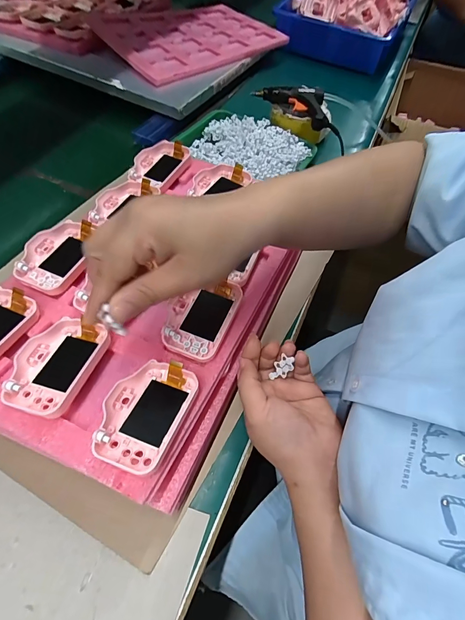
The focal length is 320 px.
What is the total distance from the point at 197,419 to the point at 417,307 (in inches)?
7.57

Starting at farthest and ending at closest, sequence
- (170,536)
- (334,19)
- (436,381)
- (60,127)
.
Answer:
(334,19), (60,127), (170,536), (436,381)

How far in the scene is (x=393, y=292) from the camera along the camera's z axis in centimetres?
25.7

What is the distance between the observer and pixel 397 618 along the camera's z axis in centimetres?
15.1

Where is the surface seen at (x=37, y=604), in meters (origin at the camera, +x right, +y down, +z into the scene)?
(-0.147, 0.225, 0.251)

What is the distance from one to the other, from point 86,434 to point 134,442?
1.56 inches

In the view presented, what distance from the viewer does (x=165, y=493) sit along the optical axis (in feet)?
0.84

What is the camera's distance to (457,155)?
25.8 centimetres

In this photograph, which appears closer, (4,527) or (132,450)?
(132,450)

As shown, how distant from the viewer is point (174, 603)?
248mm

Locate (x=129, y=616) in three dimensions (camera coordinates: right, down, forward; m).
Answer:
(-0.077, 0.233, 0.243)

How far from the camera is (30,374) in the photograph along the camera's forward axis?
0.28 metres

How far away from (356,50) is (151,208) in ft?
2.91

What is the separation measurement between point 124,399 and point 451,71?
4.109 feet

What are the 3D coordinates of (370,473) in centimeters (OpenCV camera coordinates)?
(8.9, 10.6, 19.7)

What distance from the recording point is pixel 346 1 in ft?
2.57

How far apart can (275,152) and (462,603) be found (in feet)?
1.90

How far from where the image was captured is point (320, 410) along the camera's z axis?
28.0cm

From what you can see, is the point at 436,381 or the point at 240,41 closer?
the point at 436,381

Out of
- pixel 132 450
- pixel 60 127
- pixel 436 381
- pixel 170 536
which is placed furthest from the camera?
pixel 60 127

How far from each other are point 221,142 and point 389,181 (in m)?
0.38

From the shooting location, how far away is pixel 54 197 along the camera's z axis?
2.298 feet

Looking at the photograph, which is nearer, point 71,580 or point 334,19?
point 71,580
